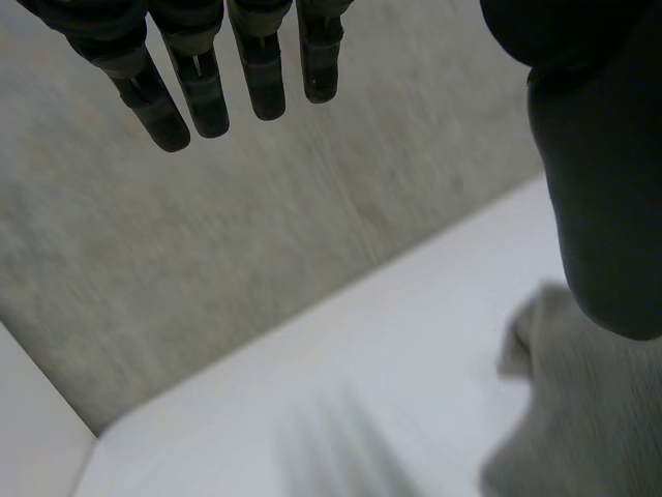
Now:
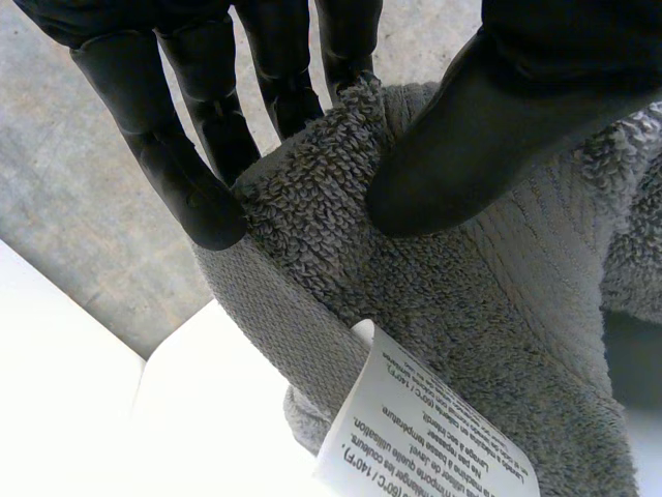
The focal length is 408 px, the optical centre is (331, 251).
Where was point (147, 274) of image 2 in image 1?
[120, 347]
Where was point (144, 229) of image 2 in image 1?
[128, 301]
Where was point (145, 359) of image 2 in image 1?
[96, 436]
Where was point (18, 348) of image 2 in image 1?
out of view
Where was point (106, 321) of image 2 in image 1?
[64, 389]
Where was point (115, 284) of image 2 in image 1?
[84, 351]
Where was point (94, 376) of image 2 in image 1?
[34, 462]
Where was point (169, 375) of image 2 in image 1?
[116, 471]
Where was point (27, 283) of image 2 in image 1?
out of view
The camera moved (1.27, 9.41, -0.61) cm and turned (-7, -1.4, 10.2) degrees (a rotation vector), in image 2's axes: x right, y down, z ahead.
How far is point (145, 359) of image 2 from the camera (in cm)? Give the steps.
Same point in image 1: (96, 436)
Lens distortion: small
Without the rotation = (96, 436) rotated by (7, 1.4, -10.2) degrees = (150, 412)
Shift in y = 412 - 359 = 53 px
Pixels from centre = 412 - 251 = 161 px
Depth = (focal length · move down - pixels from centre · move ahead) / shift = (408 · 9.41 - 161 · (-0.61)) / 53 = (3839.28 - (-98.21)) / 53 = 3937.49 / 53 = 74.3 cm
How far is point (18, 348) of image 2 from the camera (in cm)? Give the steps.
Same point in image 1: out of view, so can't triangulate
Depth ≈ 50.2 cm
